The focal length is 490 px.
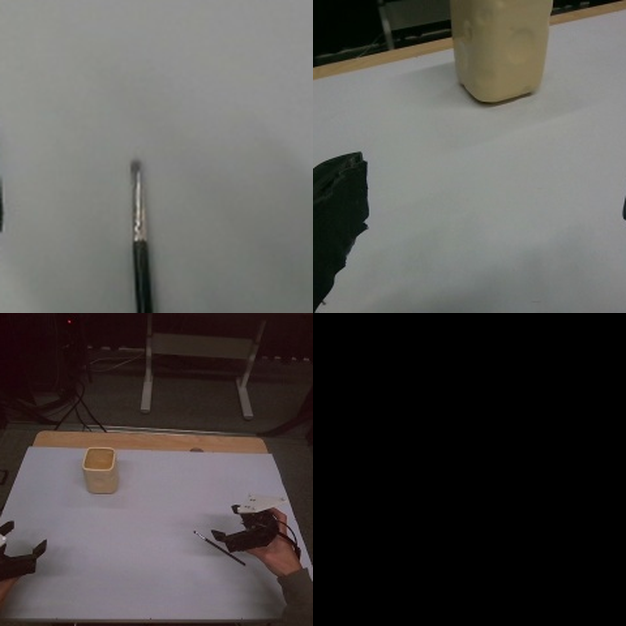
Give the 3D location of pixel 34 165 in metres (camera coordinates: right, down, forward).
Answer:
(-0.052, 0.004, 0.209)

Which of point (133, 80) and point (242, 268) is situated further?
point (133, 80)

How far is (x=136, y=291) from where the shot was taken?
0.19m

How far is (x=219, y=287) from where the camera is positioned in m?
0.19

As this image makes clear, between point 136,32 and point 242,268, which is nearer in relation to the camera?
point 242,268

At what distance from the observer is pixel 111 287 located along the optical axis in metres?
0.19

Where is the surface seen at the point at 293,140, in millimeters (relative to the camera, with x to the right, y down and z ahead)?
(61, -7, 219)

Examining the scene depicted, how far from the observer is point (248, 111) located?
226mm

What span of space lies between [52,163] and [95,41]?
0.07 m

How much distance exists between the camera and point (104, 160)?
212mm

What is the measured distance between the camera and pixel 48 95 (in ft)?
0.74

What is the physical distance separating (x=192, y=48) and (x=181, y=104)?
0.114 feet

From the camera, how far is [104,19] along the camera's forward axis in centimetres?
25.0

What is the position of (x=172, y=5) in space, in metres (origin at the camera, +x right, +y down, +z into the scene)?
(0.008, -0.080, 0.256)

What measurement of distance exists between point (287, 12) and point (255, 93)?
0.06 meters

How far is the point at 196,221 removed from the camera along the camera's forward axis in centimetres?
20.0

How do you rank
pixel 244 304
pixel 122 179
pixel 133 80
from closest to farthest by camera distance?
pixel 244 304
pixel 122 179
pixel 133 80

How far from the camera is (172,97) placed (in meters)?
0.23

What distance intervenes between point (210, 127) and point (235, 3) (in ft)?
0.26

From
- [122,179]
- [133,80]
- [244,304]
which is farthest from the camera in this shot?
[133,80]

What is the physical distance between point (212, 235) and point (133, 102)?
0.07 m

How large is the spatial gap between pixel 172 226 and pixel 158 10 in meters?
0.12
